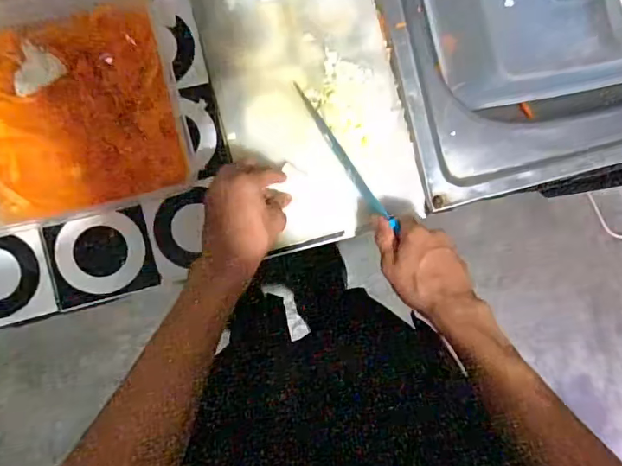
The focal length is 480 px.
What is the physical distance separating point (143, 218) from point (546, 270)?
4.201 feet

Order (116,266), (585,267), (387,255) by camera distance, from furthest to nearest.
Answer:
(585,267)
(116,266)
(387,255)

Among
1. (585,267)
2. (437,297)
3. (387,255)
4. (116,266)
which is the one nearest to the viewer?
(437,297)

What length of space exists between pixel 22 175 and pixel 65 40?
134 mm

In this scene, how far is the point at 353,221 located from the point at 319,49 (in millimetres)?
195

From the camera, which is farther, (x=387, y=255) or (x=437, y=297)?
(x=387, y=255)

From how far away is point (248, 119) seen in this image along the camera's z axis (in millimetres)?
525

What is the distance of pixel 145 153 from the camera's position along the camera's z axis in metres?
0.495

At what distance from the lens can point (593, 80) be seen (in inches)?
24.40

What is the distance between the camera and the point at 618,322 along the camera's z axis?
4.753 ft

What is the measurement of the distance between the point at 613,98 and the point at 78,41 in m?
0.660

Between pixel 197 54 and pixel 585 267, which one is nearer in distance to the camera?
pixel 197 54

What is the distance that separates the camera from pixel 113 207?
19.97 inches

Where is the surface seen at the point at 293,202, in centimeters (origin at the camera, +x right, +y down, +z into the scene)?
(-1.9, -3.5, 54.7)

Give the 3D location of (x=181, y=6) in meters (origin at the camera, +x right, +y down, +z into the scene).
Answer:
(-0.136, -0.239, 0.503)

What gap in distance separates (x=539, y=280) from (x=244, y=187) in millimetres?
1259

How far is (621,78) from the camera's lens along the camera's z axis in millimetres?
605

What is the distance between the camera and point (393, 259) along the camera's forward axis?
0.464 m

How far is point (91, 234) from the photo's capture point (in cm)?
51.7

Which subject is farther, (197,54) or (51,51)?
(197,54)

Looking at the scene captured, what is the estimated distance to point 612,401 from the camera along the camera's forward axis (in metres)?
1.453

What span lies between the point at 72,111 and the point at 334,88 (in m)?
0.261

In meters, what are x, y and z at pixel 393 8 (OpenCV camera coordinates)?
(0.092, -0.252, 0.519)
